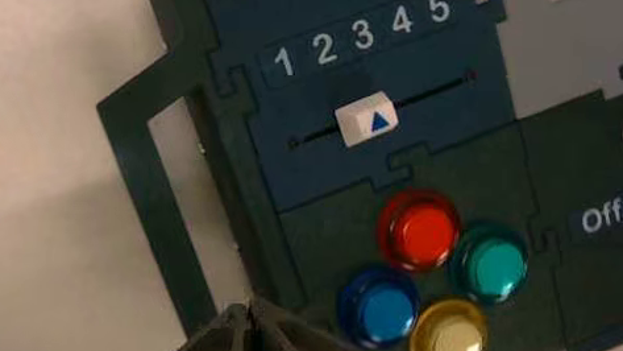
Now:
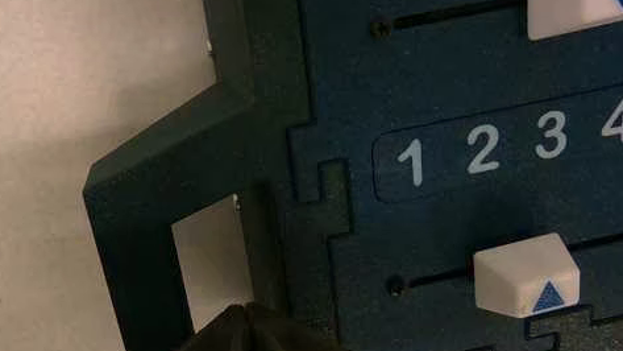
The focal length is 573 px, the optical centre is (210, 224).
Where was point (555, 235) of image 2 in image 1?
[381, 92]
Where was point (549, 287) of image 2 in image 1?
[377, 114]
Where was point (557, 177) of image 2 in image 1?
[375, 59]
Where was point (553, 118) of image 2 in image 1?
[361, 24]
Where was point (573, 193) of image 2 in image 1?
[389, 67]
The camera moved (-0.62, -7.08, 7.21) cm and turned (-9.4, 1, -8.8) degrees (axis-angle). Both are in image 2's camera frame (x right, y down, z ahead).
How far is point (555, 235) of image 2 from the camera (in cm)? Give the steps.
Match in image 1: (381, 92)
Lens distortion: small
Corrected for the turn = (381, 92) rotated by (9.4, -1, 8.8) degrees = (405, 19)
Shift in y = 19 - 235 = -216 px
Pixels from centre = 19 - 224 = -205 px
Depth = (focal length · move down - pixels from centre · move ahead) / shift = (573 · (-7.08) - (-205) · 7.21) / (-216) = (-4056.84 - (-1478.05)) / (-216) = -2578.79 / (-216) = 11.9 cm
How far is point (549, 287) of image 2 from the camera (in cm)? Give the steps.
Match in image 1: (377, 114)
Lens distortion: small
Corrected for the turn = (377, 114) rotated by (9.4, -1, 8.8) degrees = (396, 41)
Shift in y = 41 - 287 = -246 px
Pixels from centre = 41 - 224 = -183 px
Depth = (focal length · move down - pixels from centre · move ahead) / shift = (573 · (-7.08) - (-183) · 7.21) / (-246) = (-4056.84 - (-1319.43)) / (-246) = -2737.41 / (-246) = 11.1 cm
